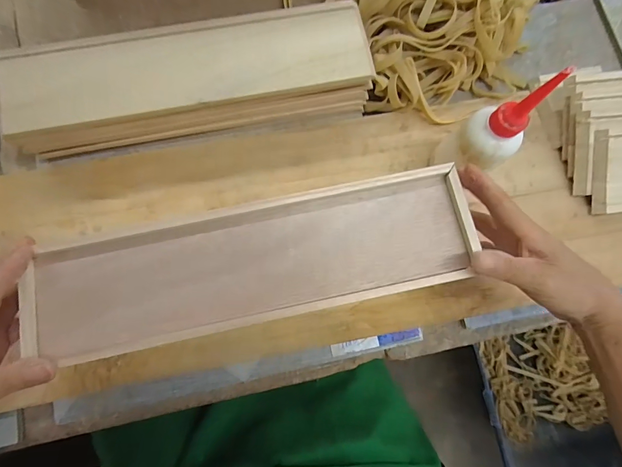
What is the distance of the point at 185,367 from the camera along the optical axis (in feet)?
1.181

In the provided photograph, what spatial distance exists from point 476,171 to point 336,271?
15.5 cm

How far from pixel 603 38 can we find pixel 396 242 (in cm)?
45.7

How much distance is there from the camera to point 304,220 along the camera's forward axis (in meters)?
0.312

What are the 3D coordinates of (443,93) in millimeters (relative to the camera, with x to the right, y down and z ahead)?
(167, -177, 449)

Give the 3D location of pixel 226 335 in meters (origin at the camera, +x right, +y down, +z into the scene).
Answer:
(-0.089, 0.108, 0.364)

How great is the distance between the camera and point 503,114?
1.031ft

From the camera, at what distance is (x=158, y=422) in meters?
0.448

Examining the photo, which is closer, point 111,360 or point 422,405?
point 111,360

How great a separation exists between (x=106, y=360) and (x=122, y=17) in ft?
1.369

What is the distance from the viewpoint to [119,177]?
395 mm

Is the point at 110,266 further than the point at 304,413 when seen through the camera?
No

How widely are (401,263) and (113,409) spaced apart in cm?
33.5

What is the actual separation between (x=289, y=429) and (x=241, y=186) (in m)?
0.296

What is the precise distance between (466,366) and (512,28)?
3.048ft

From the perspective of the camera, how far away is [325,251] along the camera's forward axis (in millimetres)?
306

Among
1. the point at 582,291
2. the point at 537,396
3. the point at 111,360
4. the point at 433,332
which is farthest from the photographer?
the point at 537,396

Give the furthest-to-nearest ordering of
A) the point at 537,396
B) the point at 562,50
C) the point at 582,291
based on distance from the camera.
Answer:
the point at 537,396
the point at 562,50
the point at 582,291

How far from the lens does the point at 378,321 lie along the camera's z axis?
38.6 centimetres

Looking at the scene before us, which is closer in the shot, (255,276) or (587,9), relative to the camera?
(255,276)

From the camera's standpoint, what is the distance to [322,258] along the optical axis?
0.305m

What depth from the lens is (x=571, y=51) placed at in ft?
1.600

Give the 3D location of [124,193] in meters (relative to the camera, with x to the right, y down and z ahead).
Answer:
(-0.214, -0.045, 0.393)
